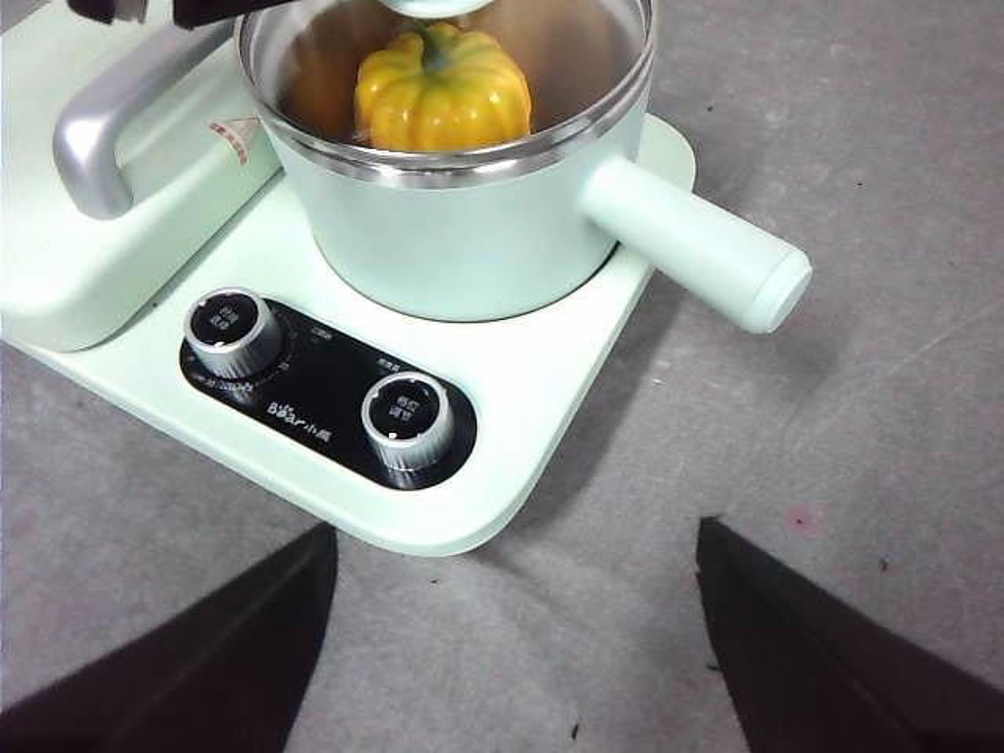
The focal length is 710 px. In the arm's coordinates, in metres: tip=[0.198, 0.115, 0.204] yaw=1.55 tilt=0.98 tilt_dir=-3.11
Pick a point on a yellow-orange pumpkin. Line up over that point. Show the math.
Yellow-orange pumpkin: pixel (443, 87)
Where the gripper would land: (550, 725)
Error right in the image ≈ -0.038 m
Error up in the image ≈ 0.233 m
Image right, in the arm's axes = (cos(yaw), sin(yaw)) = (cos(1.55), sin(1.55)) = (0.021, 1.000)
Image up, in the arm's axes = (-sin(yaw), cos(yaw)) = (-1.000, 0.021)
Move = error right × image right + error up × image up = -0.038 × (0.021, 1.000) + 0.233 × (-1.000, 0.021) = (-0.234, -0.033) m
Target = tip + move = (0.198, 0.115) + (-0.234, -0.033) = (-0.036, 0.082) m
Length of the move = √((-0.234)² + (-0.033)²) = 0.236 m
Already lined up (within 0.02 m)? 0.236 ≥ 0.02, so no
